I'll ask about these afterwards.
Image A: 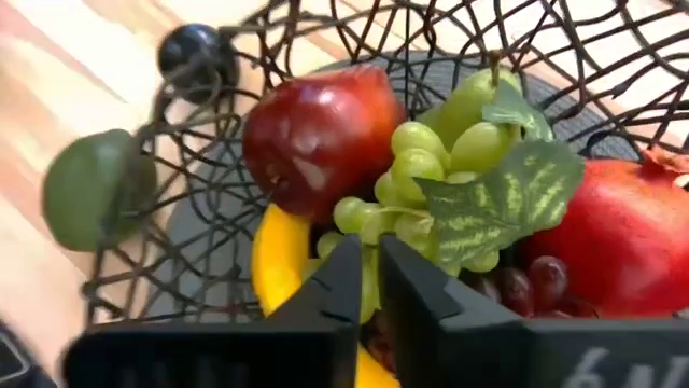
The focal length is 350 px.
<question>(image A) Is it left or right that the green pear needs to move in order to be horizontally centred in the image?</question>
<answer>right</answer>
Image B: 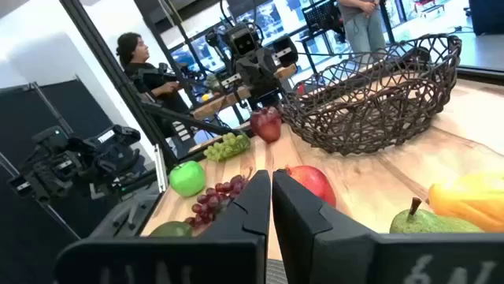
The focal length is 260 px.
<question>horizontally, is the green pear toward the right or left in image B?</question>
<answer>right</answer>
